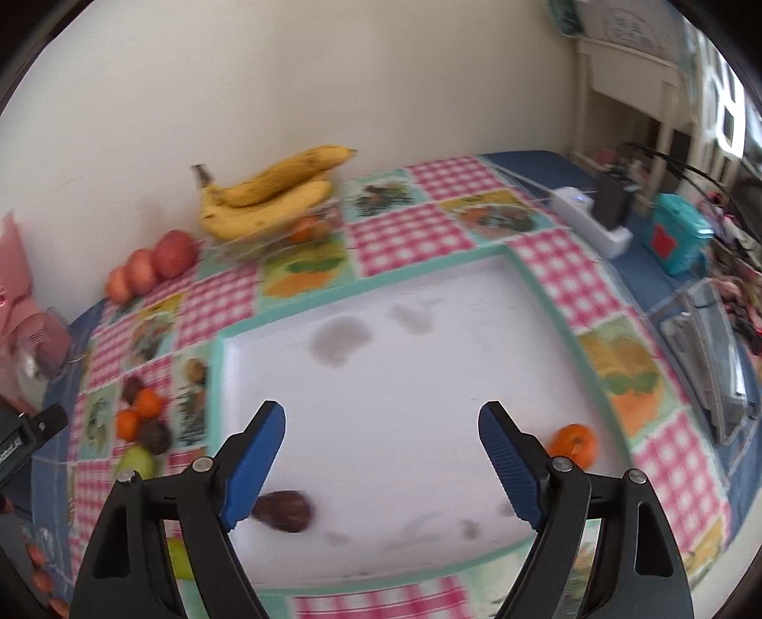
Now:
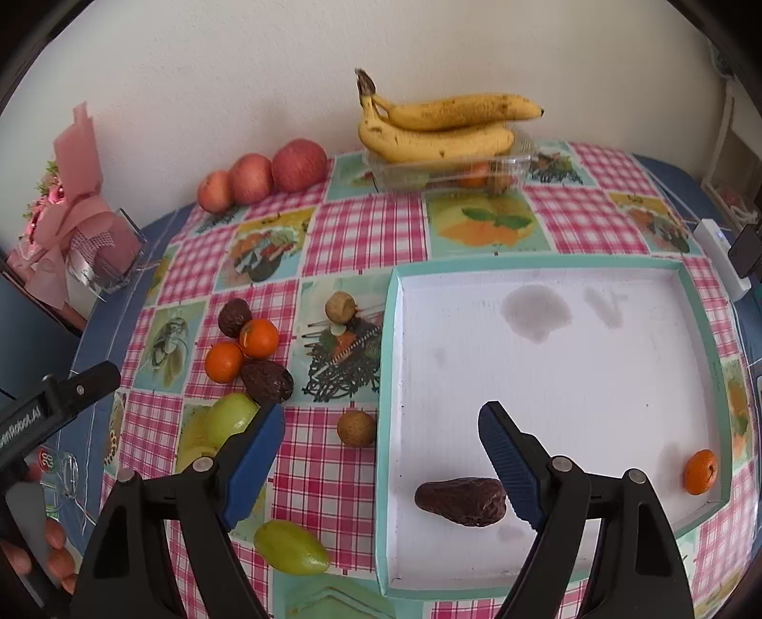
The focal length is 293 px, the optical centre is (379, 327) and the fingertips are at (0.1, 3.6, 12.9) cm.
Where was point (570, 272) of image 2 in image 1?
[371, 295]
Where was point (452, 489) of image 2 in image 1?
[262, 502]
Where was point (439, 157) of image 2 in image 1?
[257, 227]
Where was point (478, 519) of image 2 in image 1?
[283, 523]
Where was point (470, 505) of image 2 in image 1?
[276, 514]
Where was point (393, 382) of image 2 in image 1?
[223, 422]
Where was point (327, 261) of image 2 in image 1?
[190, 334]
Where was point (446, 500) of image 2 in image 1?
[261, 511]
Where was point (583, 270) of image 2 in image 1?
[384, 289]
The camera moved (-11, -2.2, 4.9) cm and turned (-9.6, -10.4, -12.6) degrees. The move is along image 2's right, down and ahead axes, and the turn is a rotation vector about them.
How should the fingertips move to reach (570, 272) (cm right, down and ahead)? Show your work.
Match in image 1: (371, 295)
Lens distortion: too large to triangulate
Estimated depth ≈ 20.2 cm
Right of the camera ≈ 15.8 cm
Down from the camera ≈ -4.6 cm
Offset = (right, down, depth) - fingertips = (15.8, -4.6, 20.2) - (0.1, 3.6, 12.9) = (15.7, -8.2, 7.3) cm
Would closing now pinch that exact spot? no
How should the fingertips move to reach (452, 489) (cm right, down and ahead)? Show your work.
Match in image 1: (262, 502)
Lens distortion: too large to triangulate
Estimated depth ≈ 14.6 cm
Right of the camera ≈ 4.2 cm
Down from the camera ≈ 9.3 cm
Offset = (right, down, depth) - fingertips = (4.2, 9.3, 14.6) - (0.1, 3.6, 12.9) = (4.1, 5.7, 1.7) cm
Would closing now pinch that exact spot? no
